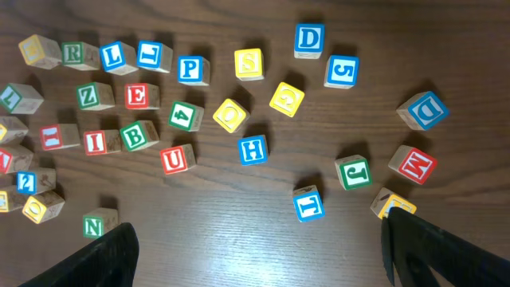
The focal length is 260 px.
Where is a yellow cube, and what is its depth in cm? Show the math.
Pixel: (288, 98)
Edge pixels: (280, 112), (293, 87)
Apparent span = sqrt((293 - 280)**2 + (112 - 87)**2) = 28 px
Physical span ~ 3.0 cm
Depth = focal length * physical span / apparent span = 260 * 3.0 / 28 = 27.9 cm
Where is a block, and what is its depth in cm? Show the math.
Pixel: (422, 112)
Edge pixels: (412, 97), (433, 125)
Apparent span = sqrt((433 - 412)**2 + (125 - 97)**2) = 35 px
Physical span ~ 3.6 cm
Depth = focal length * physical span / apparent span = 260 * 3.6 / 35 = 26.7 cm
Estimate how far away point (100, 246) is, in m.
0.076
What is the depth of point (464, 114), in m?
0.288
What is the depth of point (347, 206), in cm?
31.6
